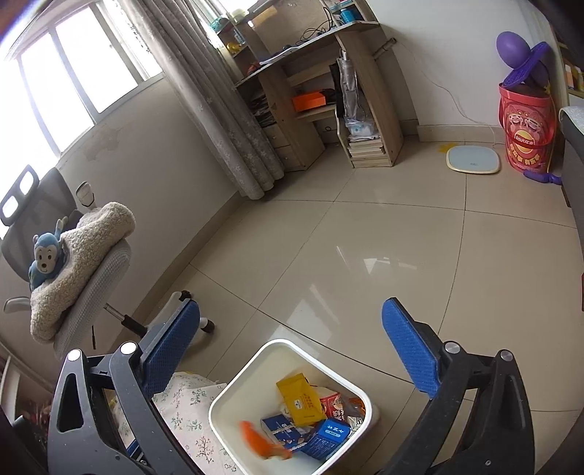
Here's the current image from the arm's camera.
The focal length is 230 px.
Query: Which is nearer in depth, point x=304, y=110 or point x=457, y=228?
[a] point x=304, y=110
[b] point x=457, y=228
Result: b
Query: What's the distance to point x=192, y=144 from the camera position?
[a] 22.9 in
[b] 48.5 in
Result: b
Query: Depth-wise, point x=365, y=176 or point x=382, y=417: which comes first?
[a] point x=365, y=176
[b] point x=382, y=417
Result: b
